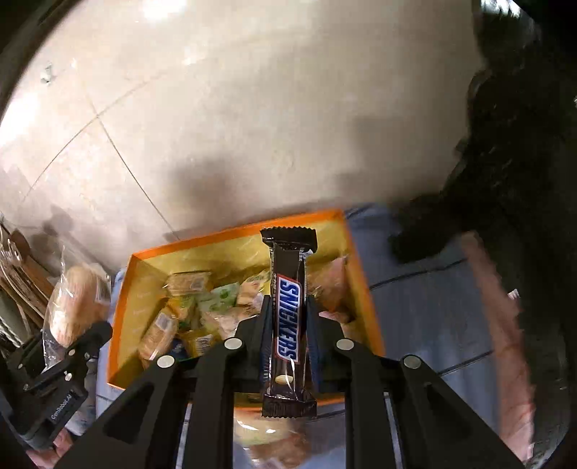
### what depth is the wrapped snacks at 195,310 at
Approx. 31.5 cm.

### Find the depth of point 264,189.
Approx. 36.0 cm.

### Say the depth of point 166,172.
Approx. 30.8 cm.

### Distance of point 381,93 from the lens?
Approx. 23.8 cm.

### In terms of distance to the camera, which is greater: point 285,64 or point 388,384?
Point 285,64.

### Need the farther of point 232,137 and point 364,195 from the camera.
Point 364,195.

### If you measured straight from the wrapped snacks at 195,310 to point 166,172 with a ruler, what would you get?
Approx. 22.6 cm.

